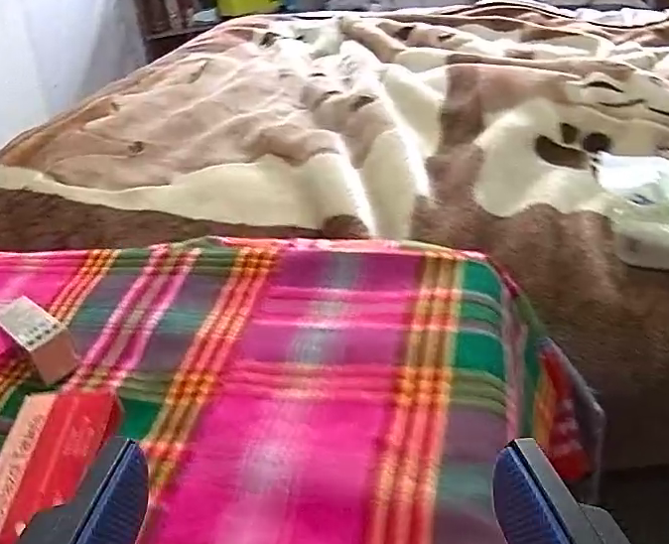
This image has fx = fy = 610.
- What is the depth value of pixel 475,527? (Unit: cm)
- 24.1 cm
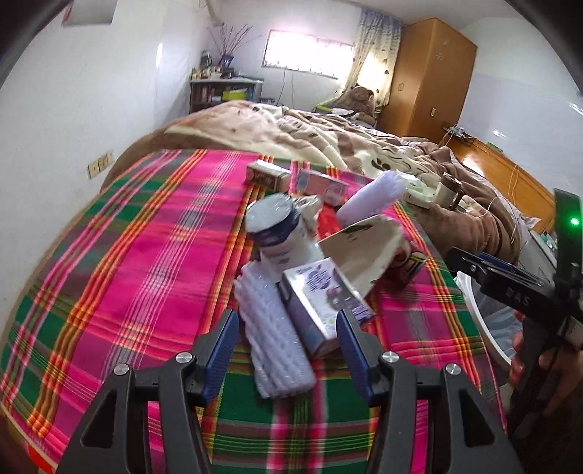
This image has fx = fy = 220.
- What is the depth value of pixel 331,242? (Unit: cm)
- 22.4 cm
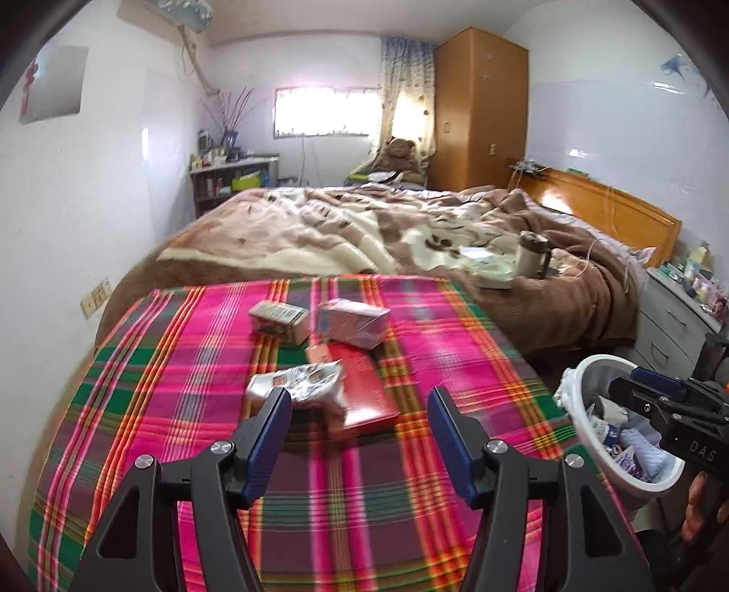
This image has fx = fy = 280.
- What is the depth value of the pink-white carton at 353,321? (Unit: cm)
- 28.9 cm
